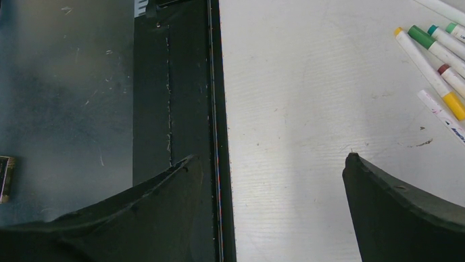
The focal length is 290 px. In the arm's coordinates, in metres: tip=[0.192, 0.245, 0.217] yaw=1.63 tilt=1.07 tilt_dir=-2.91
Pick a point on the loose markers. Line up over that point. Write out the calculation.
Loose markers: at (461, 63)
Where the gripper would land: (327, 169)
Error right in the picture ≈ 0.146 m
Error up in the picture ≈ 0.108 m
Picture right, in the arm's axes = (cos(yaw), sin(yaw)) = (cos(1.63), sin(1.63)) = (-0.059, 0.998)
Picture up, in the arm's axes = (-sin(yaw), cos(yaw)) = (-0.998, -0.059)
Move = error right × picture right + error up × picture up = 0.146 × (-0.059, 0.998) + 0.108 × (-0.998, -0.059) = (-0.116, 0.139) m
New position = tip + move = (0.192, 0.245) + (-0.116, 0.139) = (0.076, 0.384) m
Length of the move = √((-0.116)² + 0.139²) = 0.181 m
Lined up before the move (within 0.02 m)? 0.181 ≥ 0.02, so no
